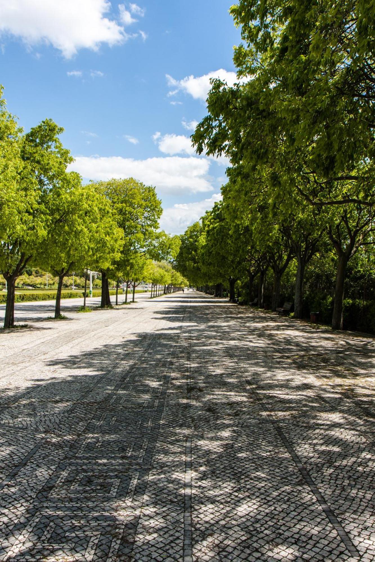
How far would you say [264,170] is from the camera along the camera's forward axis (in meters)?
10.3

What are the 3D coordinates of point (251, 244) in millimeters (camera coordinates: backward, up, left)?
(-25281, 2496, -4328)

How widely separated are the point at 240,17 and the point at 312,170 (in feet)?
12.0

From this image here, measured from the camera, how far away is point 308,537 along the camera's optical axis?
2.64 metres

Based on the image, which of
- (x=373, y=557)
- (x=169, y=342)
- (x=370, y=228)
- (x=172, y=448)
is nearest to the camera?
(x=373, y=557)

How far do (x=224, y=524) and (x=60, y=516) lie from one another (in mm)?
1249

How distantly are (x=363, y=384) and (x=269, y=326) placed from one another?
34.2 ft

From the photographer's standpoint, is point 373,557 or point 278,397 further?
point 278,397

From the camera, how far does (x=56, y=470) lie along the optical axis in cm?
359

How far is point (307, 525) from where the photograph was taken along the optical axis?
278cm

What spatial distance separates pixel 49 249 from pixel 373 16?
44.7ft

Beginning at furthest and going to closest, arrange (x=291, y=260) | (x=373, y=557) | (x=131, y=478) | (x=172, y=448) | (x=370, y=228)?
(x=291, y=260)
(x=370, y=228)
(x=172, y=448)
(x=131, y=478)
(x=373, y=557)

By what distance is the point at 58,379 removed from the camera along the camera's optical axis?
7.02 meters

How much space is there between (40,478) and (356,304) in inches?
637

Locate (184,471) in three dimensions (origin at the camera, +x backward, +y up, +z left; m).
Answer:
(-3.59, -1.82, 0.03)

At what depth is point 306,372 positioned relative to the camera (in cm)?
801

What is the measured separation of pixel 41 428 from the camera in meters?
4.64

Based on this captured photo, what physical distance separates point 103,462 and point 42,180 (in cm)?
1470

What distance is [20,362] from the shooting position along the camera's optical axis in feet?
28.0

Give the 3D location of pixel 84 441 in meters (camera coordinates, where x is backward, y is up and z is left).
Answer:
(-4.25, -1.83, 1.17)

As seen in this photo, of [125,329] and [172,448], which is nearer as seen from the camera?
[172,448]

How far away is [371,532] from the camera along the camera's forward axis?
2.71m

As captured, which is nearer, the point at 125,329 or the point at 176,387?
the point at 176,387
